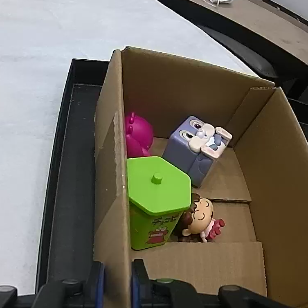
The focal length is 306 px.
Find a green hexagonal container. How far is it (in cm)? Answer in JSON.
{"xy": [156, 200], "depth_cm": 19.3}
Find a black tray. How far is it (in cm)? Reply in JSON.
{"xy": [64, 151], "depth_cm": 28.2}
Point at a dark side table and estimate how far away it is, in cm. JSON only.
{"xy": [244, 12], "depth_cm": 63.0}
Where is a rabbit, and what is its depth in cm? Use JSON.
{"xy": [197, 147], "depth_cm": 23.2}
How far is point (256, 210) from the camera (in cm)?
25.6
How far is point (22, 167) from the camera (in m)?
0.27
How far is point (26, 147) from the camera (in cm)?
28.1
